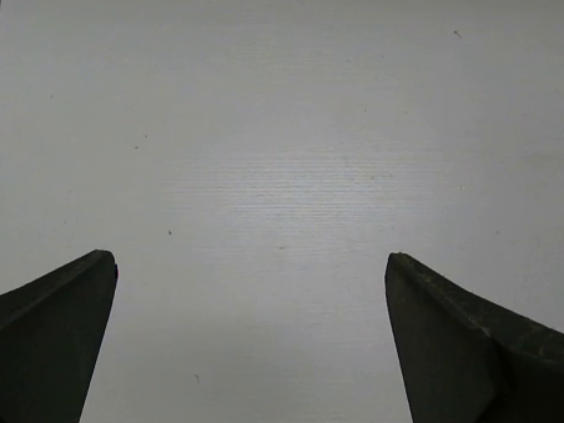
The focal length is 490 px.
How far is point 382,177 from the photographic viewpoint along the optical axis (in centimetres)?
49.7

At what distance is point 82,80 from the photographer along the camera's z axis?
511mm

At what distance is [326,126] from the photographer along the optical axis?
50.8 centimetres

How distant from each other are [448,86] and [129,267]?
0.378 meters

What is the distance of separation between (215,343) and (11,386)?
0.374 meters

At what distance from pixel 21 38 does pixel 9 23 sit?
0.025 metres

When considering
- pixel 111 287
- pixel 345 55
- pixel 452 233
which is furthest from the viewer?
pixel 345 55

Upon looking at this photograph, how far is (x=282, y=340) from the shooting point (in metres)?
0.456

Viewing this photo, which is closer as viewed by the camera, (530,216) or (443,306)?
(443,306)

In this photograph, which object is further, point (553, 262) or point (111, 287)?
point (553, 262)

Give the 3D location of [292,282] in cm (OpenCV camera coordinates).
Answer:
(1.0, 6.8, 46.9)

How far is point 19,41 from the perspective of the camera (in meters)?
0.520

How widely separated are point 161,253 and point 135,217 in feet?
0.148

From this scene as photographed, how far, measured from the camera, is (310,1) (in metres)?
0.543

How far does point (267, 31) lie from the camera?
0.532 metres

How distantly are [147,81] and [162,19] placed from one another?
3.03 inches

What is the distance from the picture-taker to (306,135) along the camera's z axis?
50.5 cm

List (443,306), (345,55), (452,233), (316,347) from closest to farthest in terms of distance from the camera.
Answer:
(443,306) → (316,347) → (452,233) → (345,55)

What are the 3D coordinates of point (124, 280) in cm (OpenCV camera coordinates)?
(-15.1, 6.6, 46.4)

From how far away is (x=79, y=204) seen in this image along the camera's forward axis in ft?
1.573

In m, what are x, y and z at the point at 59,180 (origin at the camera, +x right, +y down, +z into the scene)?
(-0.224, -0.032, 0.484)

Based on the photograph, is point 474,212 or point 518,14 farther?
point 518,14

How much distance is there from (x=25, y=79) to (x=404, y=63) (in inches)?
16.01
